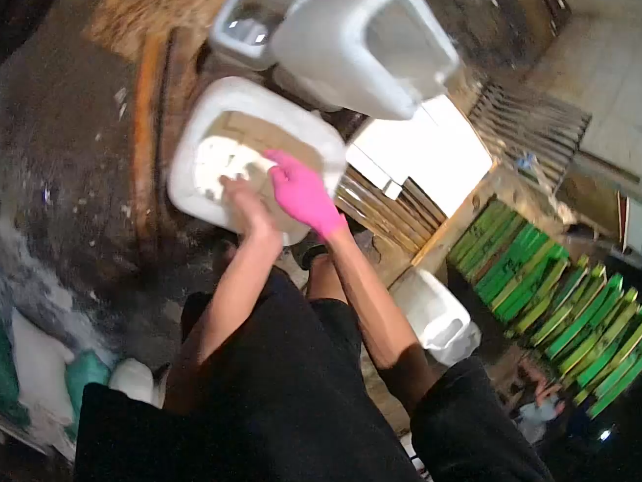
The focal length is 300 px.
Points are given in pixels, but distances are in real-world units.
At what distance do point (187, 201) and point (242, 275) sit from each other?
0.150m

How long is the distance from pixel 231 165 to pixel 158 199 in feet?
0.677

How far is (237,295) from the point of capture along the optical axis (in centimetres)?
36.6

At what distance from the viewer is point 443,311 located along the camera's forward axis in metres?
1.330

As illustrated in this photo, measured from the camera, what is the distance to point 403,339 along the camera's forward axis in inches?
14.31

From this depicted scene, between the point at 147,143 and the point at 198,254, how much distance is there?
78.7 cm

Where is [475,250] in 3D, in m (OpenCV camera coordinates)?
(0.847, 0.048, 1.507)

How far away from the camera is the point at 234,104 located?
36.6 centimetres

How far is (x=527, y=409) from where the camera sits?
286.2 centimetres

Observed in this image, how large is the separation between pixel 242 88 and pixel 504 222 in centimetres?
149.1

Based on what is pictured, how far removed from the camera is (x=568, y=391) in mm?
2055

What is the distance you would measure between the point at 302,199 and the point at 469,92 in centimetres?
137.1

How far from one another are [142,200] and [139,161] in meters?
0.088

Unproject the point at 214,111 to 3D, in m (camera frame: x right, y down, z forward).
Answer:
(-0.149, -0.178, 0.370)

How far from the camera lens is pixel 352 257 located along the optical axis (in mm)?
376

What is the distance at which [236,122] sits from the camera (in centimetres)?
52.6

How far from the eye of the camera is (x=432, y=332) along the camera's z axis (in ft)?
4.364

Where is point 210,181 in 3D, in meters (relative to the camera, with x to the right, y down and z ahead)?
(-0.212, -0.115, 0.544)
